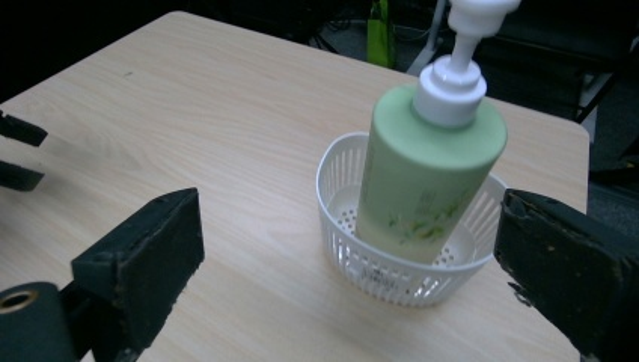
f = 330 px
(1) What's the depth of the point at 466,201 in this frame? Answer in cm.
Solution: 20.3
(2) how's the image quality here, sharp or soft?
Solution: A bit soft and grainy
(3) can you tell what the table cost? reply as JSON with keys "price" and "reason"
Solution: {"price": null, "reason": "can't tell the price from a photo"}
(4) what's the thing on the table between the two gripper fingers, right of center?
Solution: It's a white plastic basket with a light green pump bottle standing in it.
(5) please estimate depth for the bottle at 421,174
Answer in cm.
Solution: 18.0
